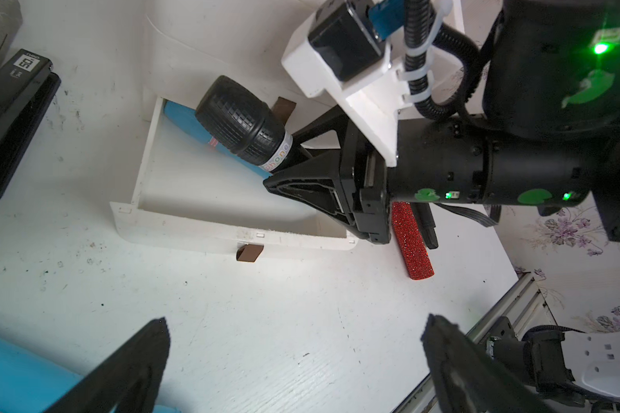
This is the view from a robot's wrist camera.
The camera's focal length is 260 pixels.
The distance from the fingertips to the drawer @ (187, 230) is 17.9 cm.
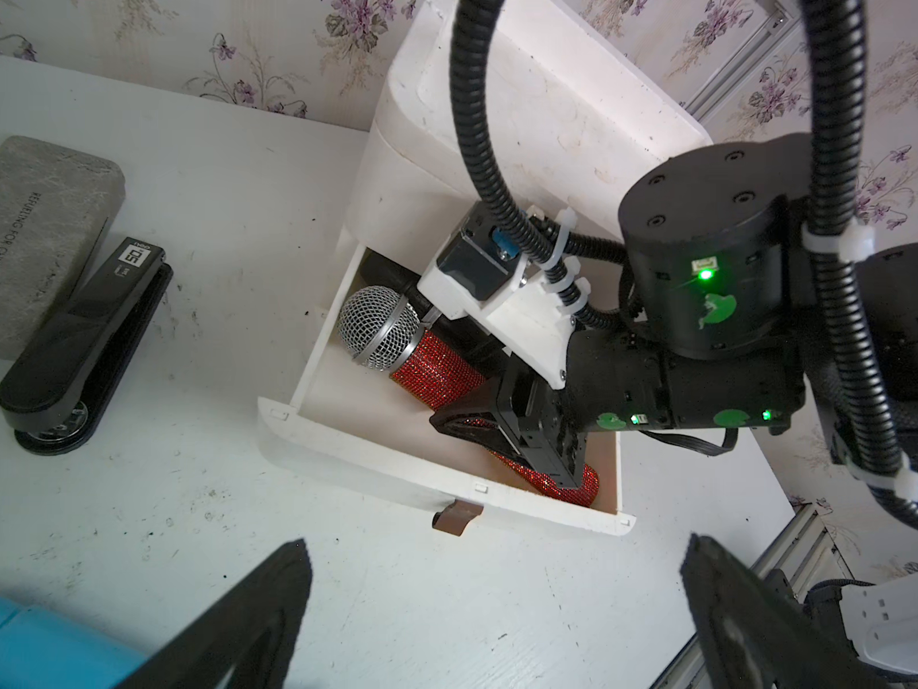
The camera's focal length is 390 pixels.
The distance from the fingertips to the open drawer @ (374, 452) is 12.8 cm.
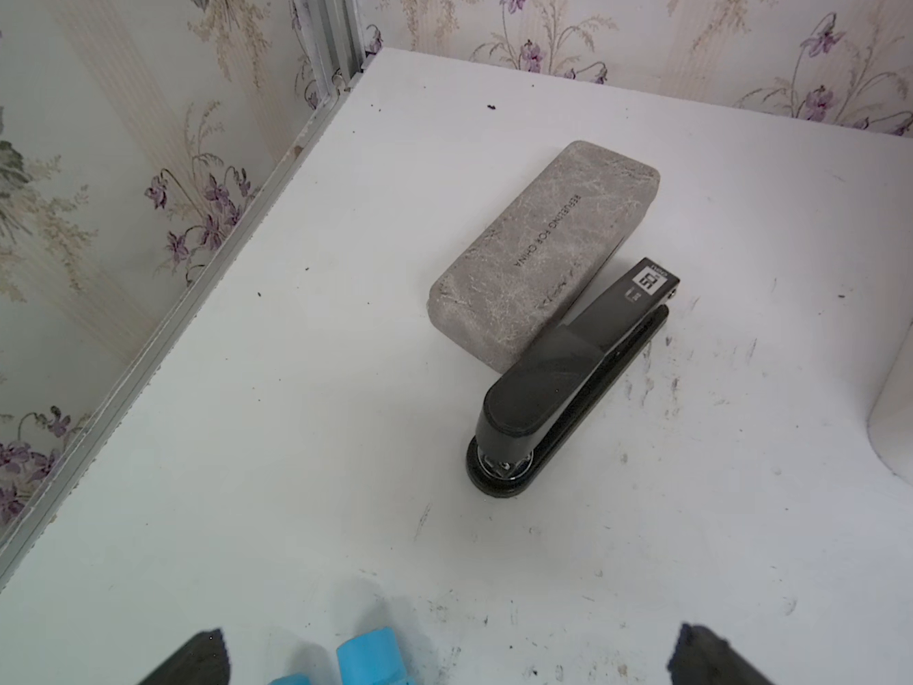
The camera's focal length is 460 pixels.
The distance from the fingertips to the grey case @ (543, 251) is 21.7 cm.
